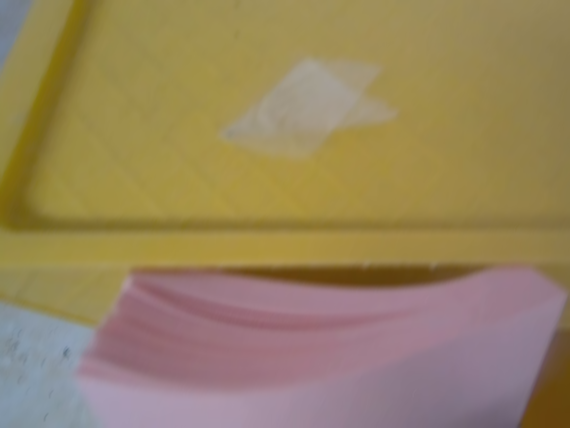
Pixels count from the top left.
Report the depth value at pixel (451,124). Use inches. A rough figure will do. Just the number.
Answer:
3
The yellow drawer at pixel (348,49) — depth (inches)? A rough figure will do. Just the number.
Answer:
4
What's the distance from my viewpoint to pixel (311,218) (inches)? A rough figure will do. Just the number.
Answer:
3
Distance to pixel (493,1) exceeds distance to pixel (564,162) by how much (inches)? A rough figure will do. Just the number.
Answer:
1
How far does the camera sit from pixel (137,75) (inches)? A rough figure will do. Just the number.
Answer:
4
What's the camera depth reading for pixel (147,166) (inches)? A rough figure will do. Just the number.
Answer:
3
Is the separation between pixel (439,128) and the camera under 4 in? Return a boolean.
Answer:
true
